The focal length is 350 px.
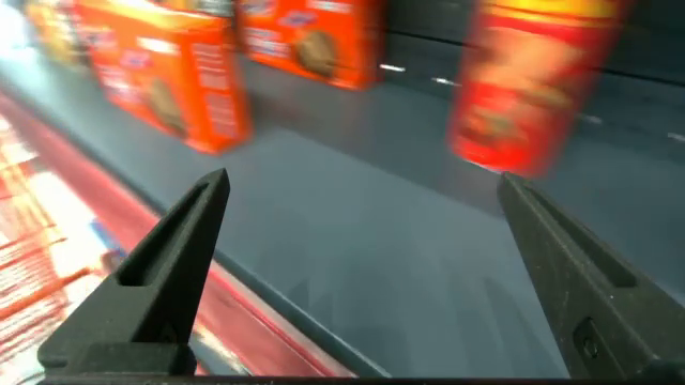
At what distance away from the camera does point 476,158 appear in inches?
11.71

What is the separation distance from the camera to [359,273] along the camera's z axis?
218mm

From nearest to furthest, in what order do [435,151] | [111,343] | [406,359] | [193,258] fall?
[111,343] → [193,258] → [406,359] → [435,151]

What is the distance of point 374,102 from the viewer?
1.231ft

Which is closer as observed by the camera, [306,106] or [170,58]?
[170,58]

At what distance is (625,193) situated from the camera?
28.8cm

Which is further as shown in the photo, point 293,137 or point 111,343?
point 293,137

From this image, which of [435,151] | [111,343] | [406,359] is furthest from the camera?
[435,151]

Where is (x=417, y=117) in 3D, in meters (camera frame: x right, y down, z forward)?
(0.077, -0.075, 0.358)

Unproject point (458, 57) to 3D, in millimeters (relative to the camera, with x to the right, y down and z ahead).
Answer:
(119, -136, 360)

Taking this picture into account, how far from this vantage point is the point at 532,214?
99 mm

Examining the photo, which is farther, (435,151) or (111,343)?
(435,151)

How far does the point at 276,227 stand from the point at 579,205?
23.1 centimetres

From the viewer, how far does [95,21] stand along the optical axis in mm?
306

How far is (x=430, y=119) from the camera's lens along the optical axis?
35.6 cm

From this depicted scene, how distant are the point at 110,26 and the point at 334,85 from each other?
0.216m

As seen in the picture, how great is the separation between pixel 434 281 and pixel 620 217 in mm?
165

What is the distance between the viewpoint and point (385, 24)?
1.262 ft

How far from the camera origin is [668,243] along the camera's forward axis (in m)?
0.247

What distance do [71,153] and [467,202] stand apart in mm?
343

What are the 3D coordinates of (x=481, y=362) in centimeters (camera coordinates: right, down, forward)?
(7.1, 8.8, 18.1)

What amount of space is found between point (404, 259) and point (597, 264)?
149 mm

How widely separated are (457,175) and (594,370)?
0.742ft
